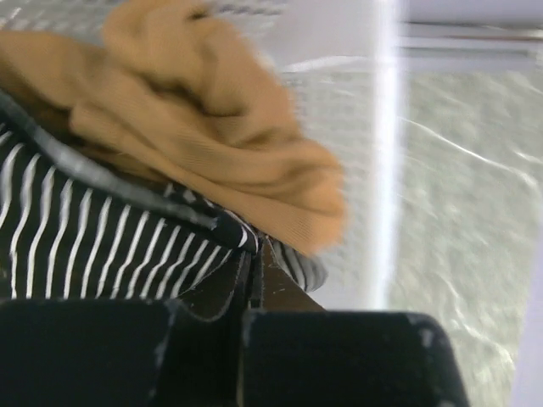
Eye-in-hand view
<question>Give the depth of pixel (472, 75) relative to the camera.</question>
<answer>Approx. 35.1 cm</answer>
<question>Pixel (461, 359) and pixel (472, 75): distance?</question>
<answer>Approx. 38.1 cm</answer>
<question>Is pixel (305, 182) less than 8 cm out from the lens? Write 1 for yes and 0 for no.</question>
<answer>0</answer>
